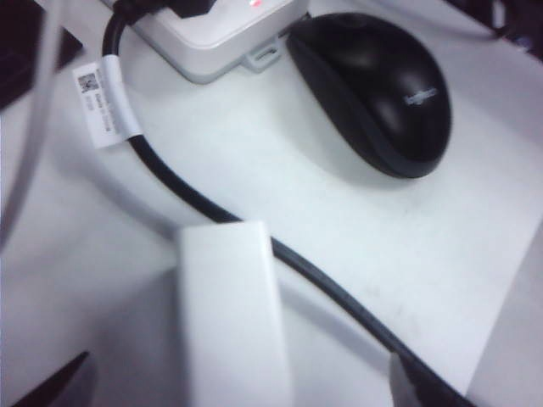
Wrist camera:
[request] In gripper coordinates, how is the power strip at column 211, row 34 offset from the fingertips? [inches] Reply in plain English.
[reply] My fingers reach the power strip at column 211, row 34 once I move 0.9 inches to the left, 2.4 inches up and 5.2 inches forward.
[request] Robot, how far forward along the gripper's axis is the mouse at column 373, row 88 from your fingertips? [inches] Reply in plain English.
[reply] The axial distance from the jaws to the mouse at column 373, row 88 is 4.7 inches.
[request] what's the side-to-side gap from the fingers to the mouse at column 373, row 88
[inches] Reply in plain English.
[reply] Laterally, the mouse at column 373, row 88 lies away from the gripper tips by 2.1 inches to the right.
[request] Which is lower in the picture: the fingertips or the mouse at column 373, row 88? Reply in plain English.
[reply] The fingertips are lower in the picture.
